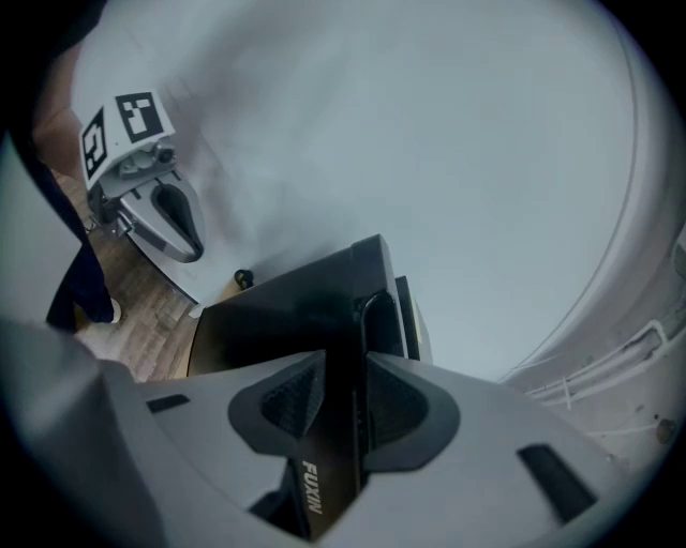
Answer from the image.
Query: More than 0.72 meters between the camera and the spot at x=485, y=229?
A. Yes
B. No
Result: B
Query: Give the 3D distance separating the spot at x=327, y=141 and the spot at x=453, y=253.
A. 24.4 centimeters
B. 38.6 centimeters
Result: B
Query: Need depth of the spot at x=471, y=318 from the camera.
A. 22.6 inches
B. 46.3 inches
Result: A
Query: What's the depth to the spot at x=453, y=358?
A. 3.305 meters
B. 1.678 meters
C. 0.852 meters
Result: C
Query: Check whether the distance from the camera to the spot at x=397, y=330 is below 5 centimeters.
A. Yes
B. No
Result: B
